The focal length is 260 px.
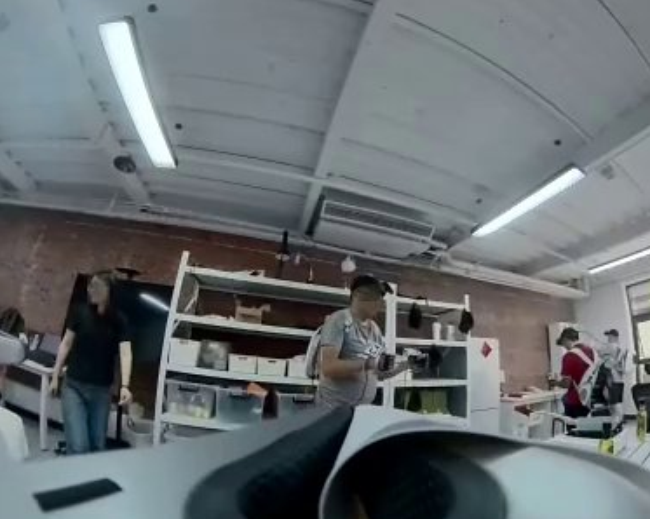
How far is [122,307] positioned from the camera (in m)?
2.165

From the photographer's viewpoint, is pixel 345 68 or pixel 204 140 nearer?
pixel 345 68

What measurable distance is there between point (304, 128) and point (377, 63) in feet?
2.506

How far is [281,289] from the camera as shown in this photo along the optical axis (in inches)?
100.31

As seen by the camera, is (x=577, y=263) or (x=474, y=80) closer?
(x=474, y=80)

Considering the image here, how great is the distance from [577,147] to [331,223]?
2.386 m

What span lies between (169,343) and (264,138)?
1.854 metres

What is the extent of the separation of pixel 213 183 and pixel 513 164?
2963mm

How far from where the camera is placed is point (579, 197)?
202.6cm

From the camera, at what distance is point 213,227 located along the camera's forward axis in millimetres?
2984

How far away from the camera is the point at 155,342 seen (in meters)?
2.128

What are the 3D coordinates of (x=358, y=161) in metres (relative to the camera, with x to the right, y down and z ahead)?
(0.280, -0.877, 2.262)

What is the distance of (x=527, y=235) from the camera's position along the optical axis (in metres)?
2.919

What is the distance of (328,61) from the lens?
145.5cm

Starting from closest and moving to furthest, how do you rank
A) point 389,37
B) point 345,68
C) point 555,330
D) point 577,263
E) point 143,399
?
1. point 389,37
2. point 345,68
3. point 143,399
4. point 577,263
5. point 555,330

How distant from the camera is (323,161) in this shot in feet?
6.752

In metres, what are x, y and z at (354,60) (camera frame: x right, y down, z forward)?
(0.133, -1.085, 1.249)

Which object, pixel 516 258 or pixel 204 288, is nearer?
pixel 204 288

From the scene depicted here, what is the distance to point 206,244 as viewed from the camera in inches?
117.94

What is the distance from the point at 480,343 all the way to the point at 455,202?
1.631m

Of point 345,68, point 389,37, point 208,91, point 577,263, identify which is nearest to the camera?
point 389,37

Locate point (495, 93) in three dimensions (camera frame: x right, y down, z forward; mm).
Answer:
(1104, -1150, 1400)

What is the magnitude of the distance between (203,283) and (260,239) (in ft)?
2.837
